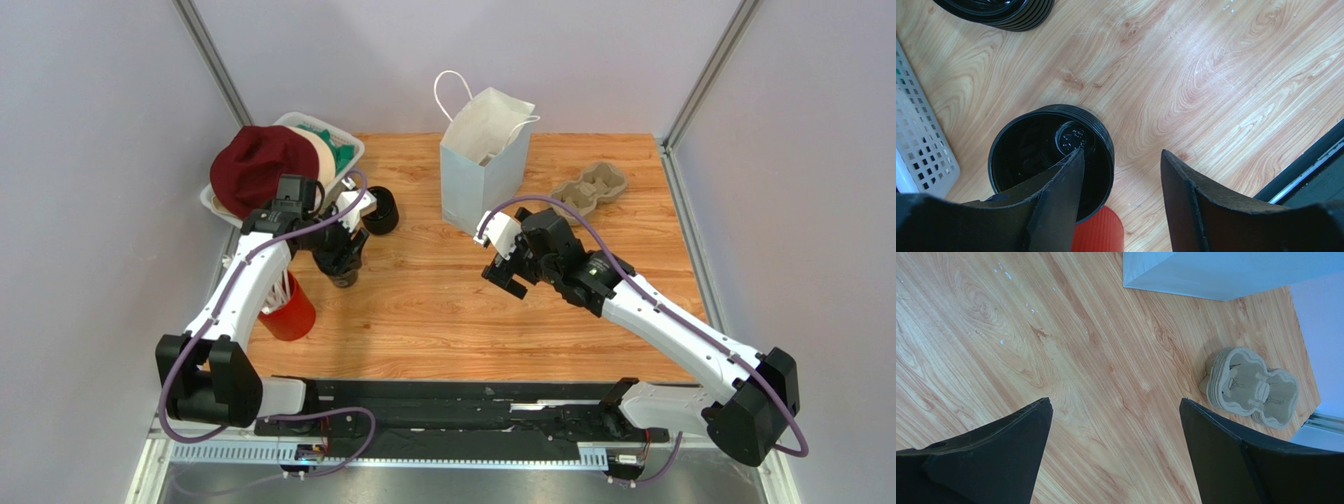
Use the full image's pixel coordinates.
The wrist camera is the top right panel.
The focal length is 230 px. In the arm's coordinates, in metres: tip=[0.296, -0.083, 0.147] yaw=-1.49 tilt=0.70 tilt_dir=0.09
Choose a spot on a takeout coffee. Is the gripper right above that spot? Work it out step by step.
Takeout coffee: pixel (1027, 152)
Going straight down, the gripper lands at: (1123, 123)
Offset right in the picture ≈ -0.085 m
Offset up in the picture ≈ -0.013 m
Picture right, in the arm's axes = (cos(yaw), sin(yaw)) = (cos(-1.49), sin(-1.49)) = (0.081, -0.997)
Picture up, in the arm's axes = (-sin(yaw), cos(yaw)) = (0.997, 0.081)
Move = offset right × picture right + offset up × picture up = -0.085 × (0.081, -0.997) + (-0.013) × (0.997, 0.081) = (-0.020, 0.084) m
Goal = tip + move = (0.296, -0.083) + (-0.020, 0.084) = (0.276, 0.001) m
Length of the move = √((-0.020)² + 0.084²) = 0.086 m
Lined up (within 0.02 m)? 0.086 ≥ 0.02, so no
